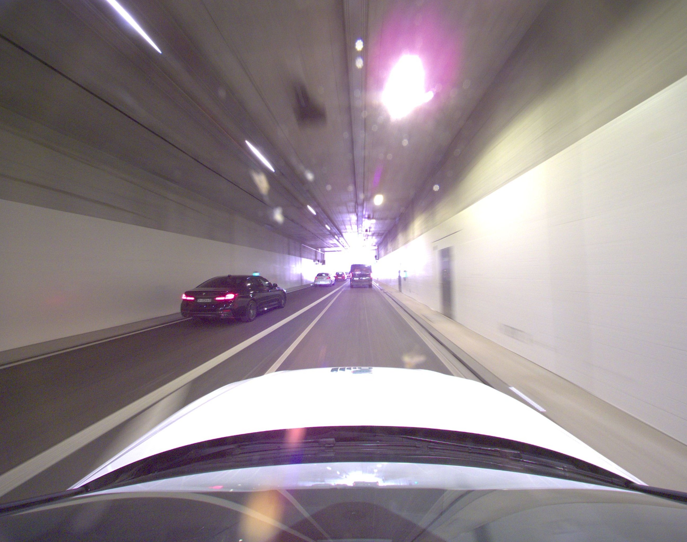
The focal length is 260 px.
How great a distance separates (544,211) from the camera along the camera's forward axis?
12.2 feet

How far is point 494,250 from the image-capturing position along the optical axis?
5.16 m

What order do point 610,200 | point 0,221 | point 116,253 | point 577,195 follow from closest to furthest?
point 610,200, point 577,195, point 0,221, point 116,253

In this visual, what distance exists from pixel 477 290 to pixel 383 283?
23.0 metres

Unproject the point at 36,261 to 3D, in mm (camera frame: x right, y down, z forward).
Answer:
(-6898, -172, 5680)

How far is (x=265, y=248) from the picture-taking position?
1838 centimetres

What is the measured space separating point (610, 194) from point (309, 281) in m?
30.0

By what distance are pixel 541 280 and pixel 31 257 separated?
995 cm

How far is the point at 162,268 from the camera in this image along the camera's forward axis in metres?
9.12

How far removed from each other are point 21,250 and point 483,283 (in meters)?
9.94

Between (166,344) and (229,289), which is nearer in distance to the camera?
(166,344)

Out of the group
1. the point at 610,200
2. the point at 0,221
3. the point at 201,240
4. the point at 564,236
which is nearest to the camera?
the point at 610,200

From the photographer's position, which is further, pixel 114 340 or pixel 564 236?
pixel 114 340

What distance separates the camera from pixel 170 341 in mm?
6056

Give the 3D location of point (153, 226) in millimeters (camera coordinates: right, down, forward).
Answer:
(-6663, -1436, 8801)

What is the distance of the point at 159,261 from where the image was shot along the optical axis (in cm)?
901

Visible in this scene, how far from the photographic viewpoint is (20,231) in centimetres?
542

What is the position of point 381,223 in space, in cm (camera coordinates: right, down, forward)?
(249, -345, 1965)

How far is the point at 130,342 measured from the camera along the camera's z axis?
606 centimetres

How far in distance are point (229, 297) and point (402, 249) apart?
11.8 m

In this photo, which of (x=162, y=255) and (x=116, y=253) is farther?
(x=162, y=255)

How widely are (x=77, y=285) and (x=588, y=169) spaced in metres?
10.3

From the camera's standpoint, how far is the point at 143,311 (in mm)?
8299
